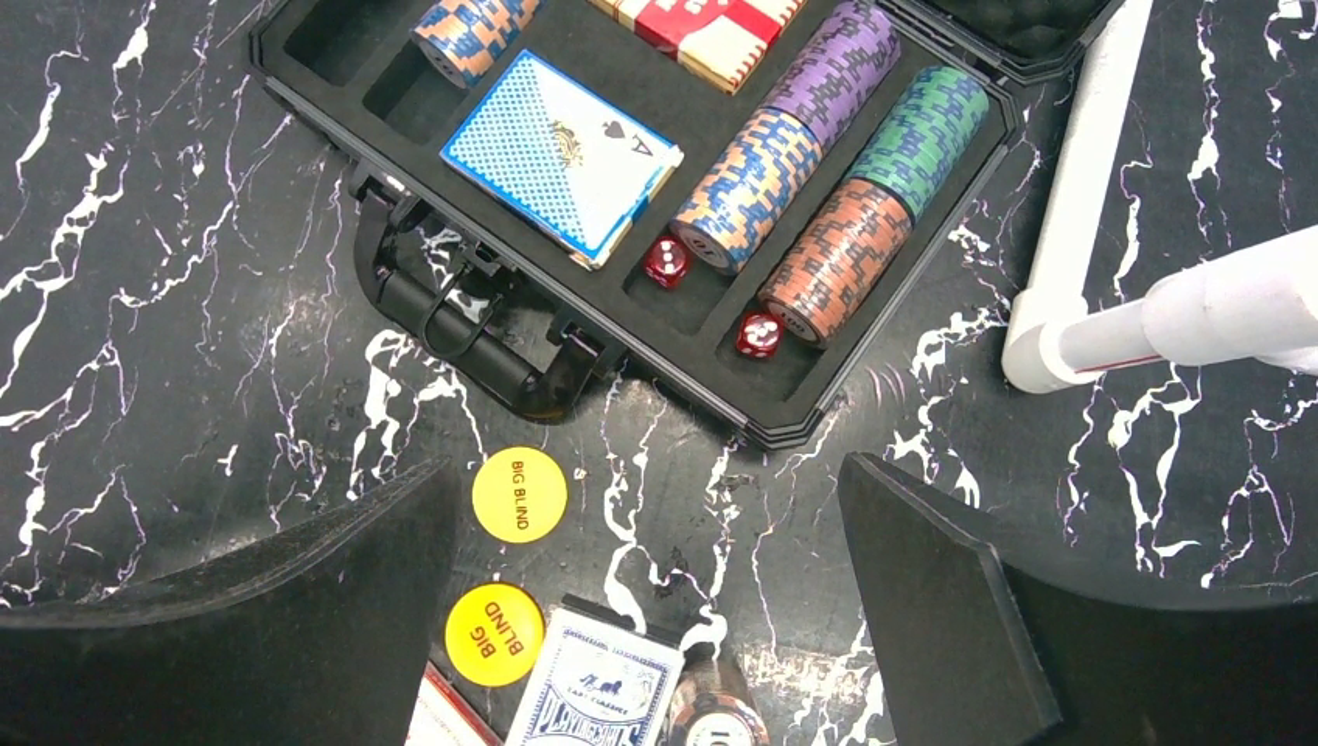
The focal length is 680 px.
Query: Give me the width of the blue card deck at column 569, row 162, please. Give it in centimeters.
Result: Roughly 9.1 centimetres
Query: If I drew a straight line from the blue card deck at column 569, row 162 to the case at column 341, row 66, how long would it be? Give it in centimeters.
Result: Roughly 14.5 centimetres
